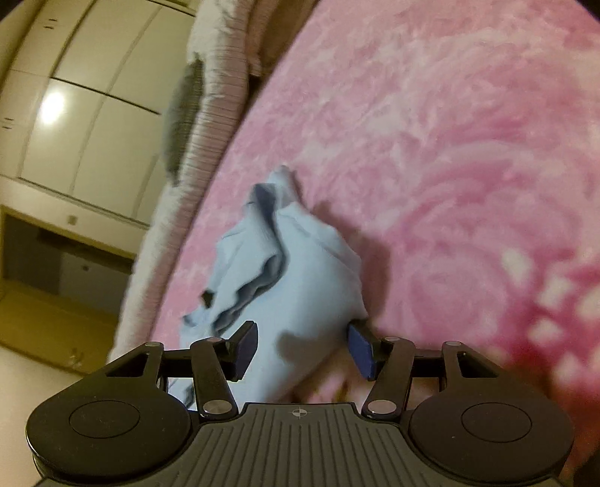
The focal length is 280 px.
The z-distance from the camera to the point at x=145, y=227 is 192.1 centimeters.
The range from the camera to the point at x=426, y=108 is 19.8 centimeters.
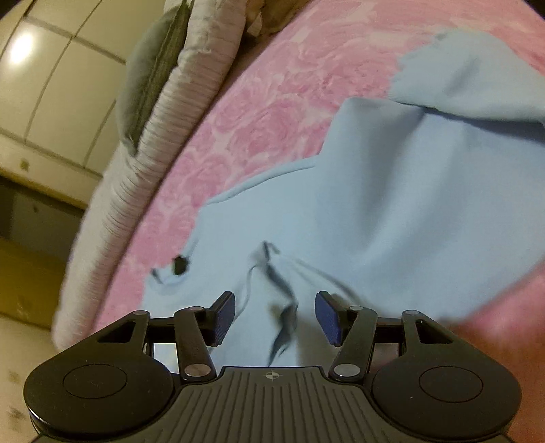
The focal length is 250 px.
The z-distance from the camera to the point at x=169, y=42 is 38.6 centimeters.
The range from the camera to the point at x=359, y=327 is 8.3 centimeters.
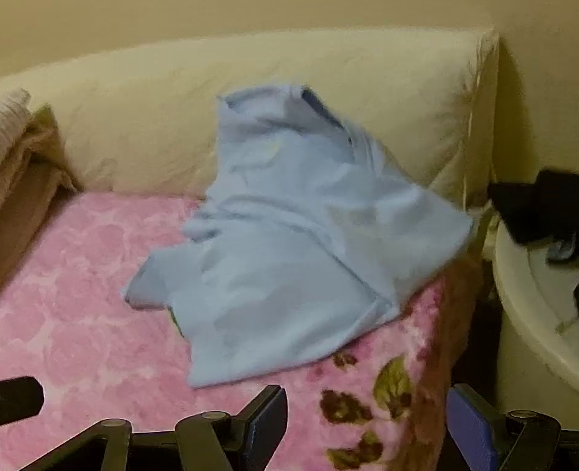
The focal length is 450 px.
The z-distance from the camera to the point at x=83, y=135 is 88.4 centimeters.
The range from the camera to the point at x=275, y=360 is 53.1 centimeters.
